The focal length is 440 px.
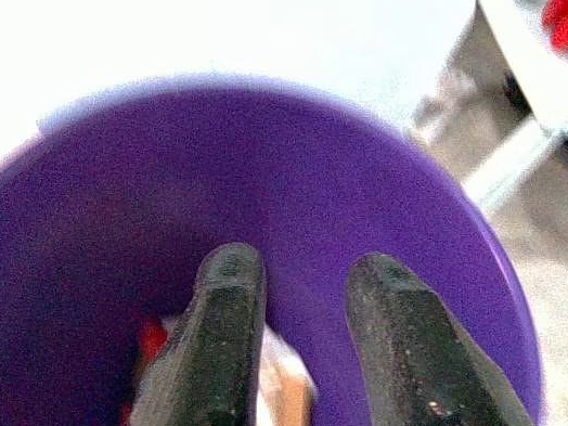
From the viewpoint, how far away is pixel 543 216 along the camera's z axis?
3.345 ft

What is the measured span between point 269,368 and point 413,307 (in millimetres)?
368

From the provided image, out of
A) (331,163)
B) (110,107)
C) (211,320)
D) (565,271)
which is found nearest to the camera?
(211,320)

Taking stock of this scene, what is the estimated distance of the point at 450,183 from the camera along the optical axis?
0.857ft

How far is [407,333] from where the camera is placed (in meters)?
0.07

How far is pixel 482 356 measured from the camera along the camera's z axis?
0.07 metres

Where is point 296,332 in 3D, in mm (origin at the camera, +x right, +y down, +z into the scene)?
(12, 114, 419)

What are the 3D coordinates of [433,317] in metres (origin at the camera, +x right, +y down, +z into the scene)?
(0.023, 0.016, 0.070)

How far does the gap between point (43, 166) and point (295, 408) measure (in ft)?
0.96

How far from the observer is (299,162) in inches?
12.09

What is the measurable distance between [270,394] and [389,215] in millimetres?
212

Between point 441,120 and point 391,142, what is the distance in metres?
0.94

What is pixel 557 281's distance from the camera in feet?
3.05

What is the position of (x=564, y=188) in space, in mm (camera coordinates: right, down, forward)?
(674, -59, 1081)

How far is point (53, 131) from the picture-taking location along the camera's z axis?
214mm

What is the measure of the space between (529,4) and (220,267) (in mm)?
758

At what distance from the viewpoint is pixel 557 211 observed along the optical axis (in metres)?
1.03

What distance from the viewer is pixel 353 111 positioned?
0.27 meters

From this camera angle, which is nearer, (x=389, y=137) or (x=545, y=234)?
(x=389, y=137)

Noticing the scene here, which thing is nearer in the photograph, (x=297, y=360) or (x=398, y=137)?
(x=398, y=137)

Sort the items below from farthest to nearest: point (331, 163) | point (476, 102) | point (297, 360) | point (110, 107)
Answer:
point (476, 102)
point (297, 360)
point (331, 163)
point (110, 107)

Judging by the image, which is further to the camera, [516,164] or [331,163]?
[516,164]

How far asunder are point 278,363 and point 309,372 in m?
0.03
